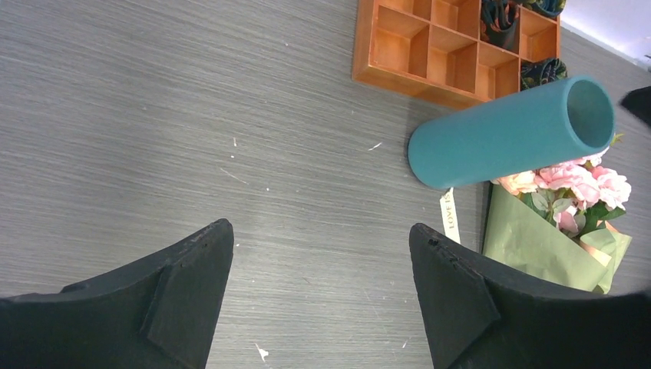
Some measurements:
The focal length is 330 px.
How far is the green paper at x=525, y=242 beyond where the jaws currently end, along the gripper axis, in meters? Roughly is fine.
0.15 meters

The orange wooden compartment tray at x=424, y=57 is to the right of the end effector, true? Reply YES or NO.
YES

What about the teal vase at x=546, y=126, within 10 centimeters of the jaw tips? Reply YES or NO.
NO

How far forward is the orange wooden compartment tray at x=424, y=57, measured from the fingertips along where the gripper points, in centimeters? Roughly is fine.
34 centimeters

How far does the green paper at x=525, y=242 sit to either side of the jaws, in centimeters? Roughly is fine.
Right 28 centimeters

